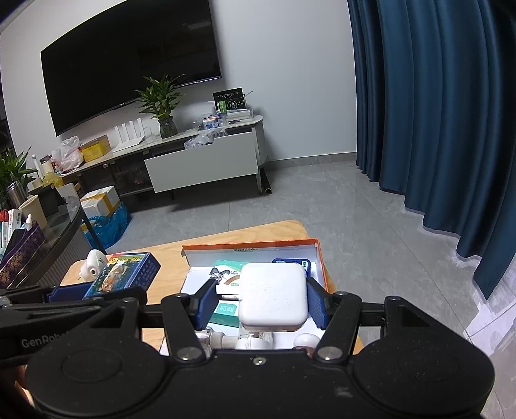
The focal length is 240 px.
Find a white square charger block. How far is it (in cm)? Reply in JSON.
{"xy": [274, 295], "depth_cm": 12.1}
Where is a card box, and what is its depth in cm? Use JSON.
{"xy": [124, 274], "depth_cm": 17.0}
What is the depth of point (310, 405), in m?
0.039
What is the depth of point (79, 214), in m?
0.644
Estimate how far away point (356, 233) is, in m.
1.069
